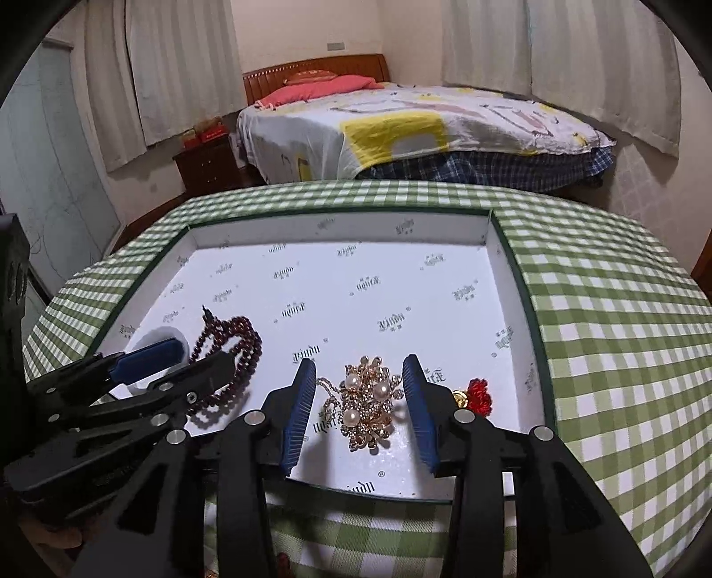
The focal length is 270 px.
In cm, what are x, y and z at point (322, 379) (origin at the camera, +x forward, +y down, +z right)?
(15.5, 4.8, -2.1)

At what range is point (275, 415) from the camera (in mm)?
80

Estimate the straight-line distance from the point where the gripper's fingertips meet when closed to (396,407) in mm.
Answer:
30

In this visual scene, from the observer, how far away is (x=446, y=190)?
35.8 cm

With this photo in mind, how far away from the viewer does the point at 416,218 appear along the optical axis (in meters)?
0.226

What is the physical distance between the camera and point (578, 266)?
198 mm

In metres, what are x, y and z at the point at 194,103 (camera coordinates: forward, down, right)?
(1.460, -1.550, -1.314)

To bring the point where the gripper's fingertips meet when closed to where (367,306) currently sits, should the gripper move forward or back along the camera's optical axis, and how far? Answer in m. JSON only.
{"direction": "forward", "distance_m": 0.063}

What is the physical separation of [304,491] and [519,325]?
0.493ft

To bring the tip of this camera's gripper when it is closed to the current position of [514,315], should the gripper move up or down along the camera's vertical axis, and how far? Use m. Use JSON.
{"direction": "up", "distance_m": 0.025}

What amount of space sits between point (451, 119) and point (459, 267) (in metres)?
0.430

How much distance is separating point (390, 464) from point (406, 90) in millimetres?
1866

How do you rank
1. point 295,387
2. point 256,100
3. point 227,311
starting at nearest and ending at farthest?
point 295,387
point 227,311
point 256,100

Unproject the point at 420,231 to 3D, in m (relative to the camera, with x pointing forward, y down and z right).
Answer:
(0.232, -0.059, 0.054)

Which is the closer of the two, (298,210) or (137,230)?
(298,210)

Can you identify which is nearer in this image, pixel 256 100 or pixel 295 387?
pixel 295 387

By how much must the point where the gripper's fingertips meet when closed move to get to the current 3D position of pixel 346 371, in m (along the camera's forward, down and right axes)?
(0.021, 0.005, -0.008)

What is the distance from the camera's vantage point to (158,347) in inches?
5.68

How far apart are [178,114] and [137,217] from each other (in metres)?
1.010

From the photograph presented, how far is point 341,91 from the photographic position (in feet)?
5.140

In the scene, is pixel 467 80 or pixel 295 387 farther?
pixel 467 80

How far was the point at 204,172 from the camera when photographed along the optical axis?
5.464ft

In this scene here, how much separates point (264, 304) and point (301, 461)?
0.124 metres

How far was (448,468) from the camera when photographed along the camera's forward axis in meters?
0.064

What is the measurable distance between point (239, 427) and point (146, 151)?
8.251 ft

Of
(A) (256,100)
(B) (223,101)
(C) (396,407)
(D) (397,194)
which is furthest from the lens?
(A) (256,100)

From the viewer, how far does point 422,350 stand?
6.33 inches
